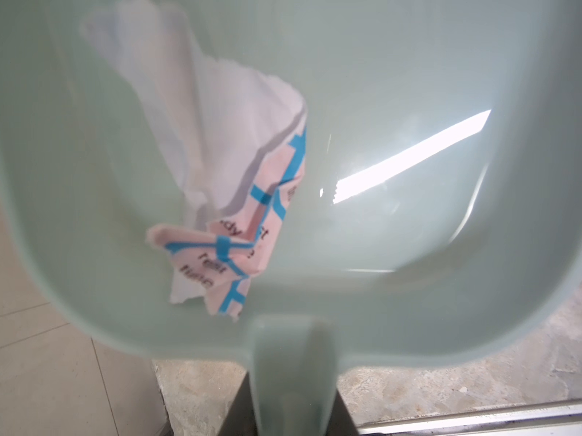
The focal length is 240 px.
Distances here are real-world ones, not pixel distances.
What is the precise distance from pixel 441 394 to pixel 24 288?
0.567 m

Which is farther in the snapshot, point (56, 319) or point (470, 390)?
point (56, 319)

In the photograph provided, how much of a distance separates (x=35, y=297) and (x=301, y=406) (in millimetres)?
456

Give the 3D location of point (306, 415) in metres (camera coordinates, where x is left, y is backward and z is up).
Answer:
(-0.004, -0.065, -0.051)

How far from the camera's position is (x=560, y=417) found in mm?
265

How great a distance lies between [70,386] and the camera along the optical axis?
0.336 metres

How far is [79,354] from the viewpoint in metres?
0.356

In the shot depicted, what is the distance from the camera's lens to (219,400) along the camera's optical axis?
36.3 centimetres

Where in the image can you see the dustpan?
[455,245]

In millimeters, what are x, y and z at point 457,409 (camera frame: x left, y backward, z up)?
(-200, -288, -215)

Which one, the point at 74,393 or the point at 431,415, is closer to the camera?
the point at 431,415

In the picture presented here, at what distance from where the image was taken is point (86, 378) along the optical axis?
0.355 meters

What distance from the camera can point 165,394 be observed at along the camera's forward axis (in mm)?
387

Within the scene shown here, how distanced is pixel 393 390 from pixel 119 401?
0.438 metres

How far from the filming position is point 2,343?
289 millimetres

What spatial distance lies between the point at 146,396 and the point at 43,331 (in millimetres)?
189

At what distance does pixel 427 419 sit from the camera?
29.5cm
